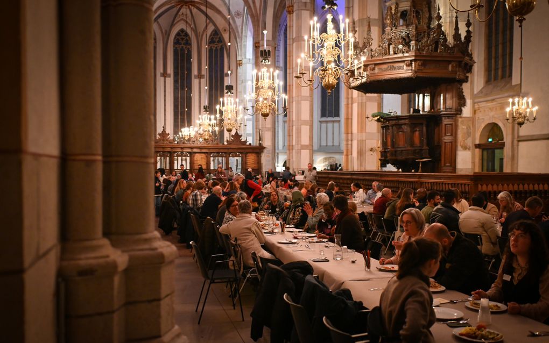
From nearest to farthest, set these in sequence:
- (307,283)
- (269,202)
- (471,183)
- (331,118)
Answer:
(307,283) → (471,183) → (269,202) → (331,118)

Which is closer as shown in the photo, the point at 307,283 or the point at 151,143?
the point at 151,143

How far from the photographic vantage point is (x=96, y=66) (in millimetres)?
2033

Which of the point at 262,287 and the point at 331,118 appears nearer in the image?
the point at 262,287

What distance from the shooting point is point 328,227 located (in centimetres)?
664

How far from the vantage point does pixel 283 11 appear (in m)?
27.3

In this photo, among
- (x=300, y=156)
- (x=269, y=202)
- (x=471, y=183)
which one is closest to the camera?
(x=471, y=183)

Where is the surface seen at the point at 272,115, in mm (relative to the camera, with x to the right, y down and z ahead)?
(-106, -3132, 26562)

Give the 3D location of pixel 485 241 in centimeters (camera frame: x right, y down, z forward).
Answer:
(262, 87, 588)

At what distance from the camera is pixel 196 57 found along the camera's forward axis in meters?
36.1

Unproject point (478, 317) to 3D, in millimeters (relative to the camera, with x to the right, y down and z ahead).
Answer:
(1224, 875, 2830)

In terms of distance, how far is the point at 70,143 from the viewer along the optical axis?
1964 millimetres

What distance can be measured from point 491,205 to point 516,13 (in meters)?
3.56

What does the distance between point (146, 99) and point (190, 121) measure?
114 feet

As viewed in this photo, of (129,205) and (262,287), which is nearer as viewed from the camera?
(129,205)

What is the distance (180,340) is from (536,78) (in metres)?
14.7

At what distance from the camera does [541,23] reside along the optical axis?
13.9 meters

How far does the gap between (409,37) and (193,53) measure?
25789 mm

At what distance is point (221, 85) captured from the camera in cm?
3619

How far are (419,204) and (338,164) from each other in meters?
19.2

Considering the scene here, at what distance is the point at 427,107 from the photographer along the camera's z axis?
1517 centimetres

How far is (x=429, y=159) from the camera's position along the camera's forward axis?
13969mm

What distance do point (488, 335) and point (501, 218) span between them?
16.3ft
